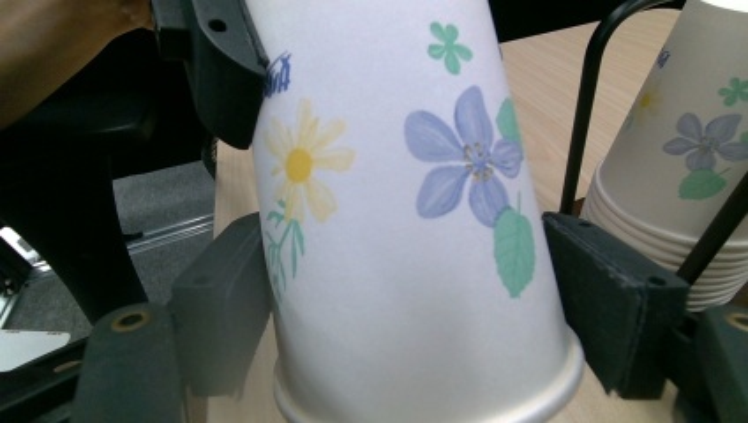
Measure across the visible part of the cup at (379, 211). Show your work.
Physical span ≈ 5.0 cm
Edges: (261, 224), (533, 196)
Span in the image = √((533 − 261)² + (224 − 196)²) = 273 px
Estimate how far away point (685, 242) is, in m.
0.15
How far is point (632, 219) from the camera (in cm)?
16.1
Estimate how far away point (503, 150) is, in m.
0.07
